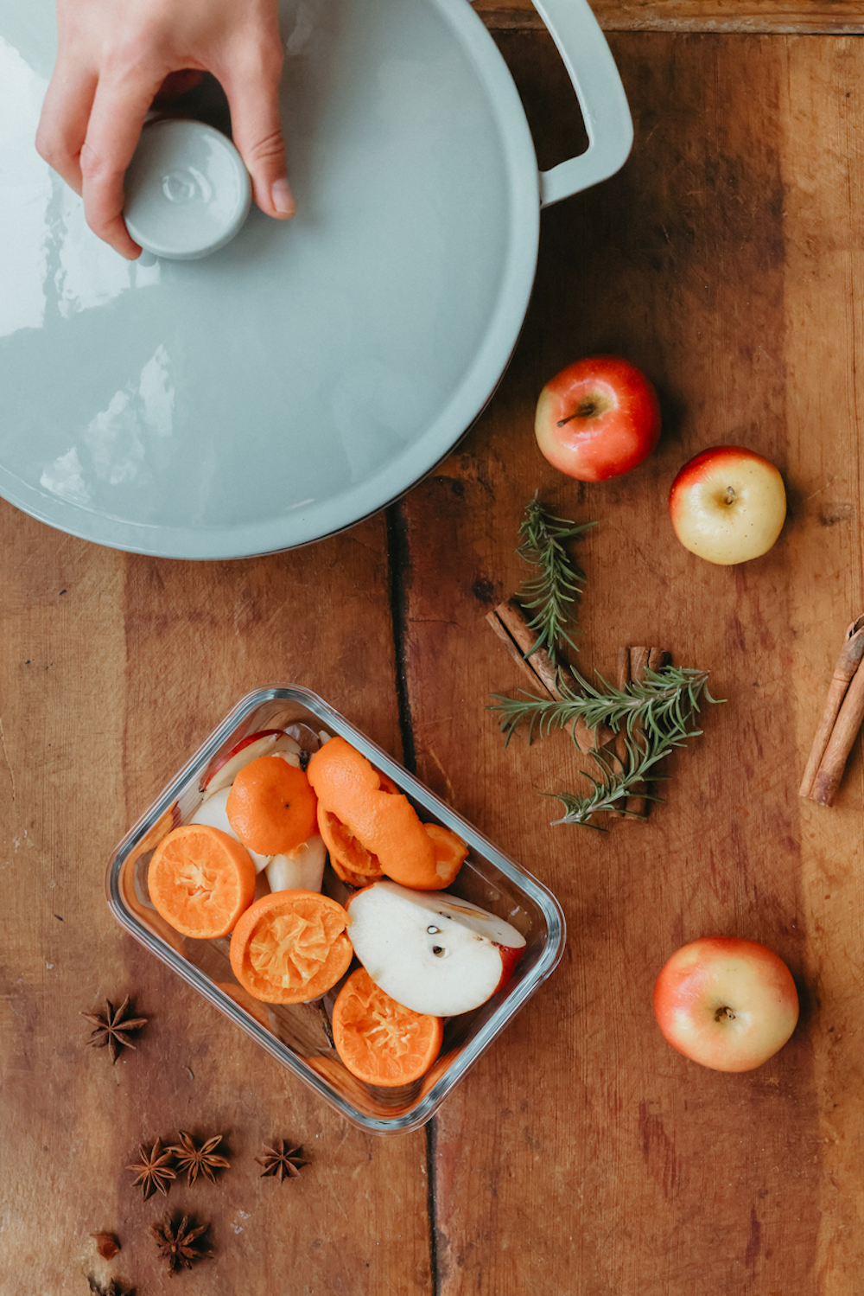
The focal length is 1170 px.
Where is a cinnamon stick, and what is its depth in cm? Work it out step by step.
Location: (540, 667)
Opposite edges: (498, 605), (599, 747)
Size in the image = √((599 - 498)² + (747 - 605)²) = 174 px
Actual size ≈ 9.1 cm
Depth = focal length · actual size / size in the image = 1170 · 9.1 / 174 = 61.2 cm
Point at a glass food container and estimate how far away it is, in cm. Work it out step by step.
Location: (311, 1018)
Opposite edges: (168, 786), (486, 1046)
Size in the image = √((486 - 168)² + (1046 - 786)²) = 411 px
Actual size ≈ 21.1 cm
Depth = focal length · actual size / size in the image = 1170 · 21.1 / 411 = 60.1 cm
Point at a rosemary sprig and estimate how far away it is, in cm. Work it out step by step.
Location: (625, 713)
Opposite edges: (508, 742), (718, 700)
Size in the image = √((718 - 508)² + (742 - 700)²) = 214 px
Actual size ≈ 11.1 cm
Depth = focal length · actual size / size in the image = 1170 · 11.1 / 214 = 60.7 cm
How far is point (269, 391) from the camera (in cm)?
47.6
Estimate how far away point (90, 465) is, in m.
0.487
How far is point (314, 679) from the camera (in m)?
0.617
